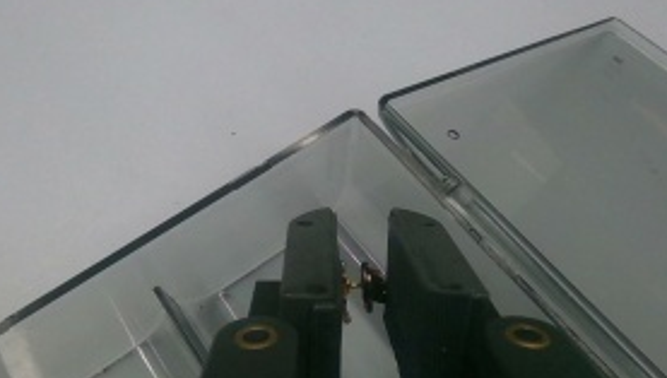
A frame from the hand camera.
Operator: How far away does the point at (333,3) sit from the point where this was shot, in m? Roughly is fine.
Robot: 0.21 m
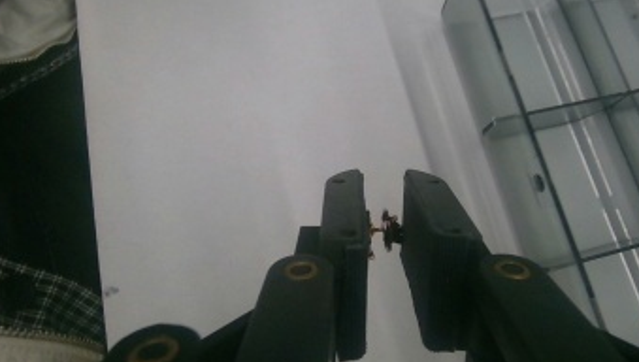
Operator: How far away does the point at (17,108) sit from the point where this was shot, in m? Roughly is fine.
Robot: 0.22 m
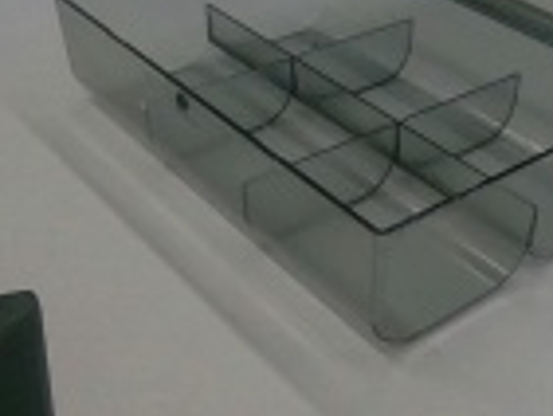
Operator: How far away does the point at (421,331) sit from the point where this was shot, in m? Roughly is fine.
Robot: 0.24 m
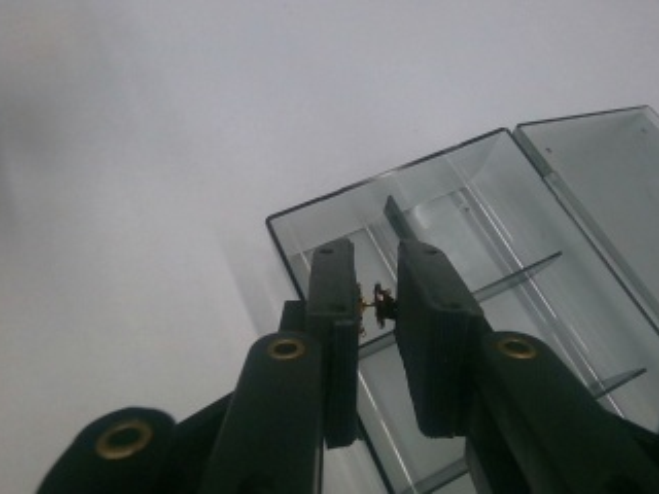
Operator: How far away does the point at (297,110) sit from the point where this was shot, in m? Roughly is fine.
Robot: 0.27 m
